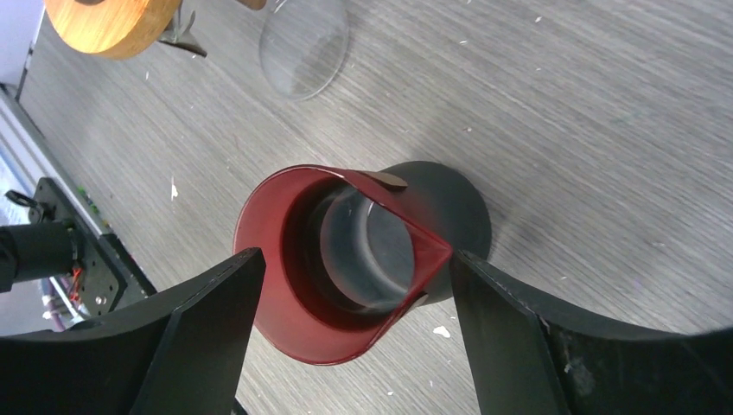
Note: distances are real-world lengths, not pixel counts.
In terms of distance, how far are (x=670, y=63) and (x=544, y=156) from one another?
0.071 metres

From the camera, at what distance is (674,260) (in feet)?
0.616

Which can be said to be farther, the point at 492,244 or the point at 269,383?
the point at 269,383

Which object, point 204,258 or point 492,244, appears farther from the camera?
point 204,258

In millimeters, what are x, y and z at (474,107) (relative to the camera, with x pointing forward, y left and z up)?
(229, -69, 64)

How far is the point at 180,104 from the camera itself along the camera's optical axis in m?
0.351

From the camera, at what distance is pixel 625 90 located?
0.635ft

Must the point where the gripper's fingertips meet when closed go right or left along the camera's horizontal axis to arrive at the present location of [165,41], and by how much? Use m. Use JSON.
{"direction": "left", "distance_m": 0.089}

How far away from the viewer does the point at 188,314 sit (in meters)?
0.087

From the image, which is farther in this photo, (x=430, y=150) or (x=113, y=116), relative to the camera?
(x=113, y=116)

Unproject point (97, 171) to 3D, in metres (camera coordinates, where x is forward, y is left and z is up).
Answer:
(0.423, 0.302, 0.046)

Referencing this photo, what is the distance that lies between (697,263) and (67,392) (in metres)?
0.247

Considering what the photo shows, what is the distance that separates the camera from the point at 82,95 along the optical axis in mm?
428

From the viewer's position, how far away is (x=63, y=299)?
45.4cm

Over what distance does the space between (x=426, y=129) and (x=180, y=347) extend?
0.654ft

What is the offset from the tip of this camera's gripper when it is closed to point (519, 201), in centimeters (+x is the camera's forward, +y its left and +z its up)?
(7.1, -9.6, 2.4)

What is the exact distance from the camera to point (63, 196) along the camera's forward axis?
45.0 centimetres

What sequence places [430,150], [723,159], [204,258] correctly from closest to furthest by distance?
[723,159]
[430,150]
[204,258]

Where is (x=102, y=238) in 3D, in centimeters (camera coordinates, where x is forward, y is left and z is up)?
(41.9, 29.4, -2.9)

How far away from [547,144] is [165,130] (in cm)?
33.6

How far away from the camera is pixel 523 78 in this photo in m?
0.216

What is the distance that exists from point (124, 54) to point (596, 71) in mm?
235

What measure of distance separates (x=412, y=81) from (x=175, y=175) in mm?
248

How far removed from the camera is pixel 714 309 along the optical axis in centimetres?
18.2

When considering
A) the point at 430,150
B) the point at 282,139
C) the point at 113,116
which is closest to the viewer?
the point at 430,150

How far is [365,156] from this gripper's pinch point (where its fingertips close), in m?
0.129

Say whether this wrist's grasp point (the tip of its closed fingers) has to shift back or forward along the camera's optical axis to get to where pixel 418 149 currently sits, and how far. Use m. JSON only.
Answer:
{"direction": "forward", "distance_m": 0.097}
